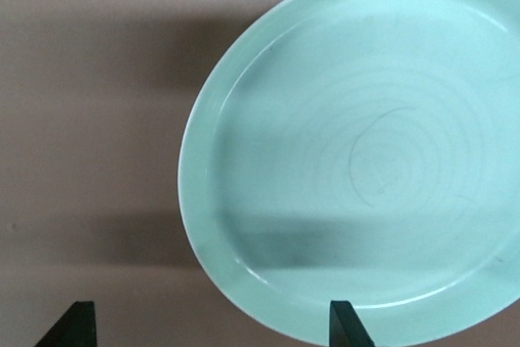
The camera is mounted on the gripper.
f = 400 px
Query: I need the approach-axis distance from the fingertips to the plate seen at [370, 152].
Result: About 2.3 centimetres.
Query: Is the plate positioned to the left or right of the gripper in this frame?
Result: Right.
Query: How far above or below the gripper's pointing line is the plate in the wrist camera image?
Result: Moving 6.4 centimetres up aligns it.
